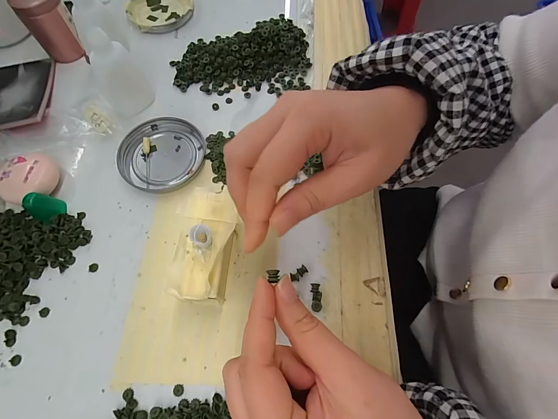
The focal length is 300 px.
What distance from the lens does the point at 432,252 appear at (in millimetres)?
342

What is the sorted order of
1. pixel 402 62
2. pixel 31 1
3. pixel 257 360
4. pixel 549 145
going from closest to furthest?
pixel 257 360 → pixel 402 62 → pixel 549 145 → pixel 31 1

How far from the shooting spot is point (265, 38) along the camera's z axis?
1.068 feet

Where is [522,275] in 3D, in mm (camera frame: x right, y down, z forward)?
(159, 43, 208)

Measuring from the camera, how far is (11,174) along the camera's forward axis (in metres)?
0.25

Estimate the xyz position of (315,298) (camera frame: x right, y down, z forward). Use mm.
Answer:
(27, 66, 232)

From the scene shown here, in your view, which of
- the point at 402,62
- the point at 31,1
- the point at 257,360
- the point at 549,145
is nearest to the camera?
the point at 257,360

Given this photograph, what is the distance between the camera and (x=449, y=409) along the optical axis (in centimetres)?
17.0

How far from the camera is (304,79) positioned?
1.065 ft

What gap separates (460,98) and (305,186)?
0.10m

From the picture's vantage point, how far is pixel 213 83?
32.0cm

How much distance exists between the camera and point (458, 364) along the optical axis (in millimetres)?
300

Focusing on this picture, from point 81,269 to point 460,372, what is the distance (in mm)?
350

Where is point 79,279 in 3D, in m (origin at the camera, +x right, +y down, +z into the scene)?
(-0.160, 0.056, 0.238)

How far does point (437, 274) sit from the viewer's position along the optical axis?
0.32m

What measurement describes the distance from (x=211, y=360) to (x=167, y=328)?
40 millimetres

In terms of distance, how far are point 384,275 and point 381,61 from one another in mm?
156

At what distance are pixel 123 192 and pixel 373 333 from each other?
23.8 cm

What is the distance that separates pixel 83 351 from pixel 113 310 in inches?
1.30

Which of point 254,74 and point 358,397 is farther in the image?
point 254,74

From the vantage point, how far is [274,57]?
330 mm

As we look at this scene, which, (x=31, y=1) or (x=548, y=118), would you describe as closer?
(x=548, y=118)
